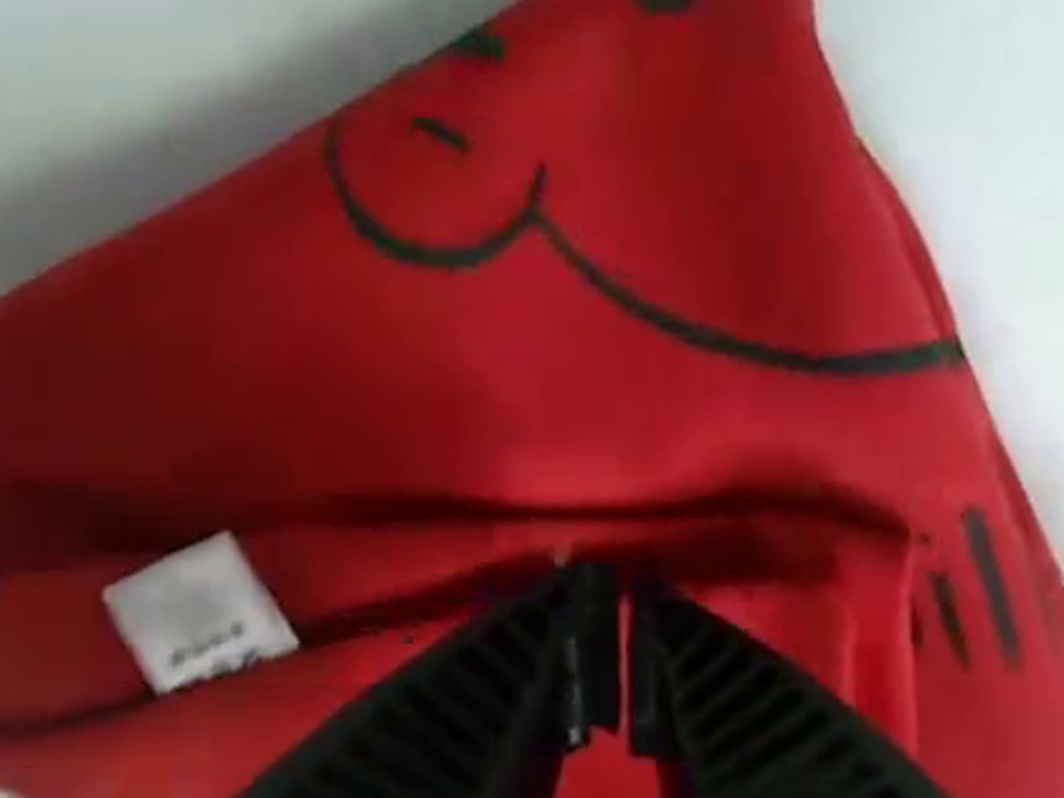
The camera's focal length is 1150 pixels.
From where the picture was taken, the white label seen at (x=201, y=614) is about 14 centimeters away.
